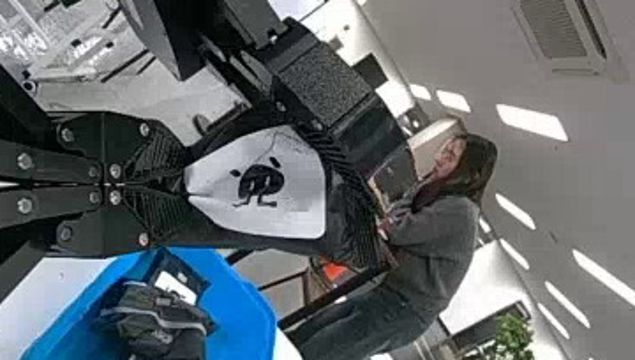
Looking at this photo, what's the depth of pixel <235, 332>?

approx. 0.56 m

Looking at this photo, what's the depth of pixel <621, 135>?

approx. 2.86 m

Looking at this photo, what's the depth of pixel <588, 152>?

approx. 3.38 m

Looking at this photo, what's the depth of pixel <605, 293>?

approx. 4.71 m

